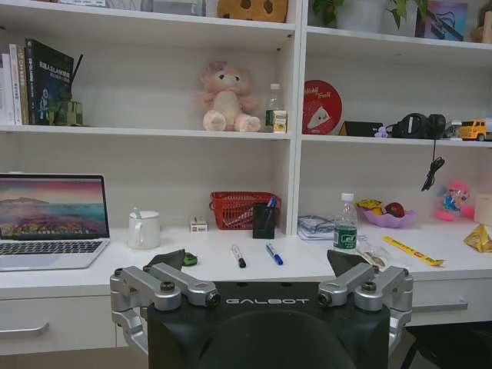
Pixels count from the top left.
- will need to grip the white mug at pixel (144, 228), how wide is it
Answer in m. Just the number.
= 0.086
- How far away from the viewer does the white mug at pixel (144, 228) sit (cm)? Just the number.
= 84.0
